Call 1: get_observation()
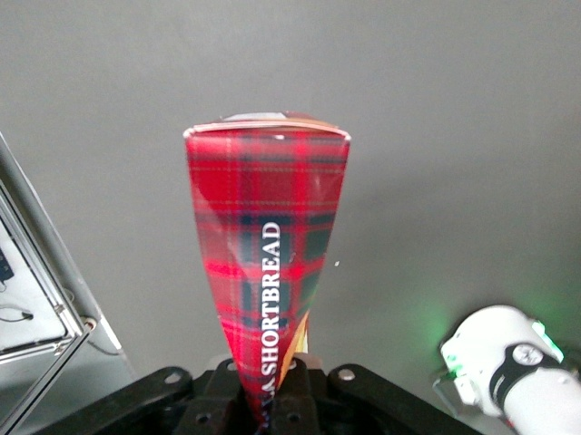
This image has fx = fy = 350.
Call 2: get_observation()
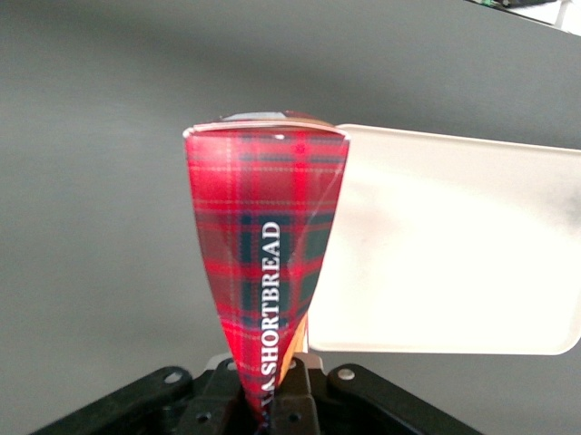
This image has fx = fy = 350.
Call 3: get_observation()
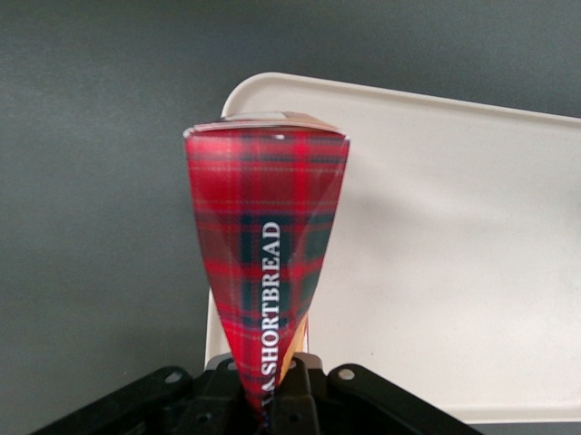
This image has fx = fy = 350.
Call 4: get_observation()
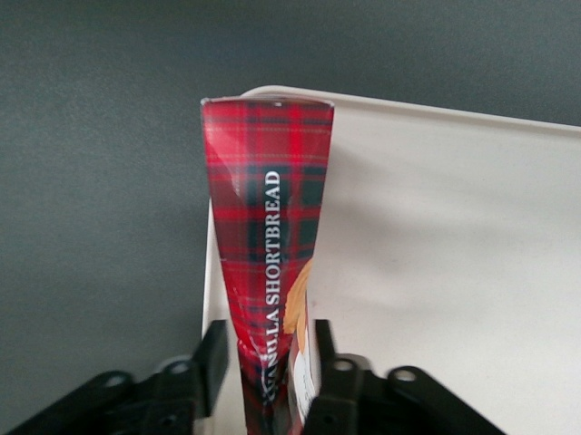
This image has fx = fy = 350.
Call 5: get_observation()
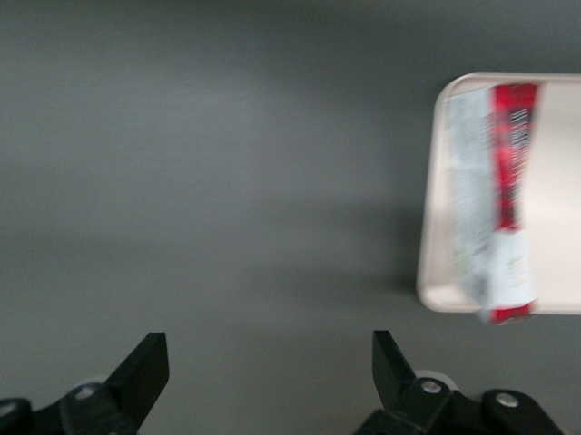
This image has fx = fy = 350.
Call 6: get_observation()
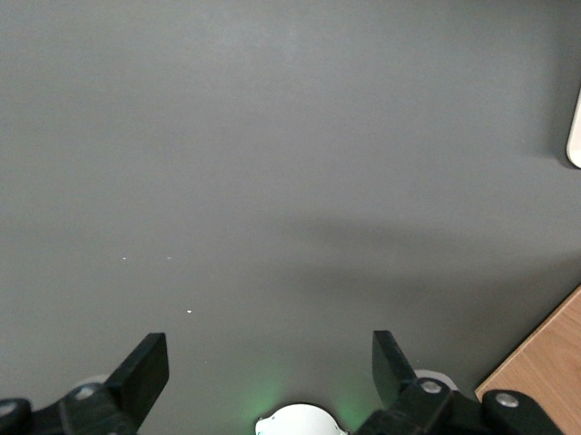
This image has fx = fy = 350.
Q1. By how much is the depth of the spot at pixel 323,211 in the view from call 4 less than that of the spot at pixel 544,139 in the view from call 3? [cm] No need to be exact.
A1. 6 cm.

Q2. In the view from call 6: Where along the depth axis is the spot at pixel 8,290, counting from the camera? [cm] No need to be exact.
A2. 65 cm.

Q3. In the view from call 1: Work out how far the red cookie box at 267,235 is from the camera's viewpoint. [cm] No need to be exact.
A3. 10 cm.

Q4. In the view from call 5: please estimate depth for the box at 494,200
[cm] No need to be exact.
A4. 30 cm.

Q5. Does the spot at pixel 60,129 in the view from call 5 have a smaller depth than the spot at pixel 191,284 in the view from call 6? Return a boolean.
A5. True

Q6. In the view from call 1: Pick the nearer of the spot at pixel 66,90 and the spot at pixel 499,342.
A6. The spot at pixel 66,90.

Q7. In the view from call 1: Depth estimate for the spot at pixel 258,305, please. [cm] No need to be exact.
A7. 10 cm.

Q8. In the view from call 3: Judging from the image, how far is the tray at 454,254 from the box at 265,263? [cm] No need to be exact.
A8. 23 cm.

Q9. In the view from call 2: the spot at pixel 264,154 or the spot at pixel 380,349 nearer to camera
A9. The spot at pixel 264,154.

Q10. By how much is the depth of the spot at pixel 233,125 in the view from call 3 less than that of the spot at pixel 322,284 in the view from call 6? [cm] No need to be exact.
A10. 52 cm.

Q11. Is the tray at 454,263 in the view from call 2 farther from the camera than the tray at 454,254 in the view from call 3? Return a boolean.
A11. True

